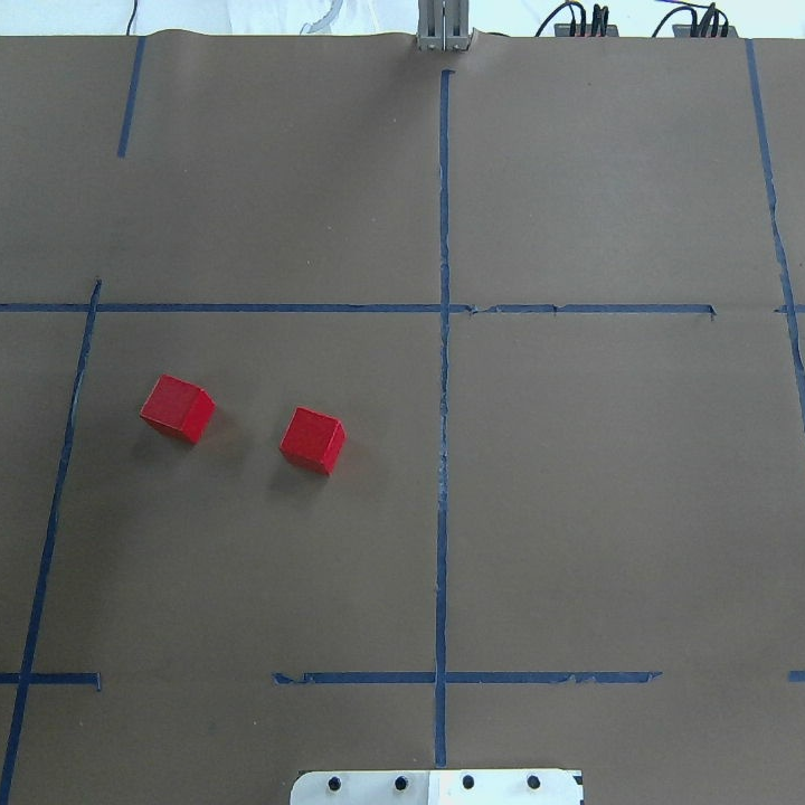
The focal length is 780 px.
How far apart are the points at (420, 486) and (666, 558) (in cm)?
26.4
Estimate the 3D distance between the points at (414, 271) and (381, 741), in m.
0.506
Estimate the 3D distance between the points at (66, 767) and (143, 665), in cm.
10.7
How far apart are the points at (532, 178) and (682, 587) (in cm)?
51.3
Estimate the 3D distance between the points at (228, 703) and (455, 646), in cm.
22.1
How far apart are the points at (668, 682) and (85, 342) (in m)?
0.718
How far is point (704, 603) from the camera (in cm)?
78.6
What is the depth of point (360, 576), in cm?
79.0
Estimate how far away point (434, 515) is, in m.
0.816
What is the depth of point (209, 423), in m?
0.844
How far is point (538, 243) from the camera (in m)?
0.930
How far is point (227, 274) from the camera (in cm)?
90.8
